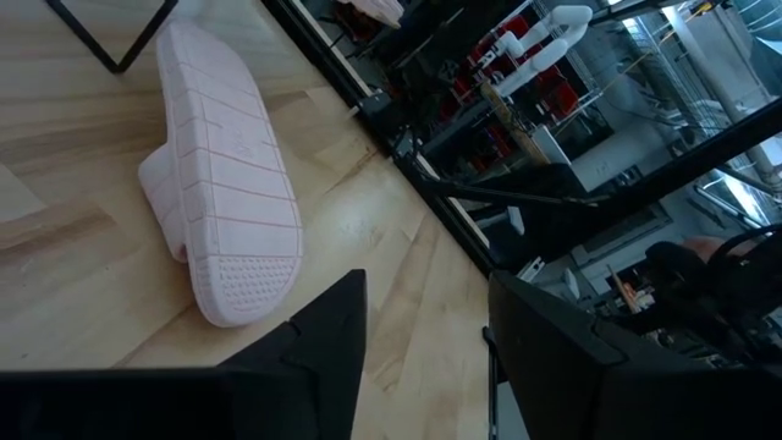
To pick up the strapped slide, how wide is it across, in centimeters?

10.5 centimeters

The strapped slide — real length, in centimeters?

22.0 centimeters

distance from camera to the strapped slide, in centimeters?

25.6 centimeters

